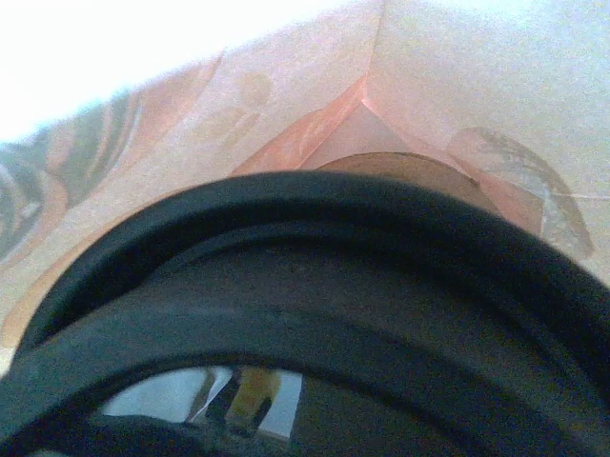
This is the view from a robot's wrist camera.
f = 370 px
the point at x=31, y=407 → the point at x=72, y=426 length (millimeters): 7
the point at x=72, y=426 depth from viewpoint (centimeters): 6
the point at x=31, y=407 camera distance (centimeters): 5
